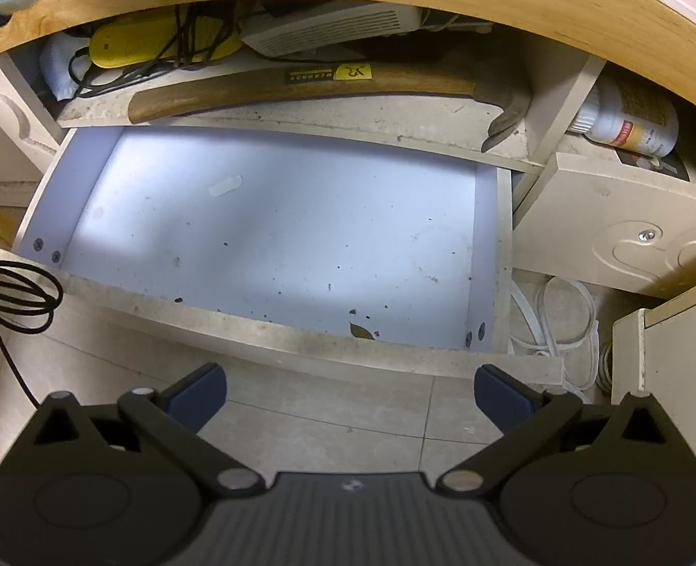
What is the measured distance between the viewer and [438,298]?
0.989 ft

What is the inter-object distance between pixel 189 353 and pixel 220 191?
0.175 metres

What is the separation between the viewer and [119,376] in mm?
375

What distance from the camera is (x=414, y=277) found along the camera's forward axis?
1.010 ft

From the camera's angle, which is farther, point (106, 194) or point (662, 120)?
point (106, 194)

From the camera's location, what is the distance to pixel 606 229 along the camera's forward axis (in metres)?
0.251

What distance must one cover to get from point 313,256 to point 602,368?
336 millimetres

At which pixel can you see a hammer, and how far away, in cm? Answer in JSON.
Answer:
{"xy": [311, 85], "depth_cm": 24.8}

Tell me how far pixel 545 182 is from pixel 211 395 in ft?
0.769

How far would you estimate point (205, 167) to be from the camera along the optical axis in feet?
1.137

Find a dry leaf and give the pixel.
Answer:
(363,330)

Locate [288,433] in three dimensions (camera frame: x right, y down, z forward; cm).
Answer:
(-5.8, 14.8, 35.6)

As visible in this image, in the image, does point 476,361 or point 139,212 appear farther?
point 139,212

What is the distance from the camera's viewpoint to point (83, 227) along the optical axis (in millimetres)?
328

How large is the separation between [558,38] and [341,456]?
37.1 cm

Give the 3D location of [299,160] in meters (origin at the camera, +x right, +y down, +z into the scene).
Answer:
(-0.045, -0.115, 0.346)

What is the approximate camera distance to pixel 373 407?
36.5cm

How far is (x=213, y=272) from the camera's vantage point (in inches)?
12.25

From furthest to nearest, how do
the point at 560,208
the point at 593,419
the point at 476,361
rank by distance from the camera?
the point at 560,208, the point at 476,361, the point at 593,419
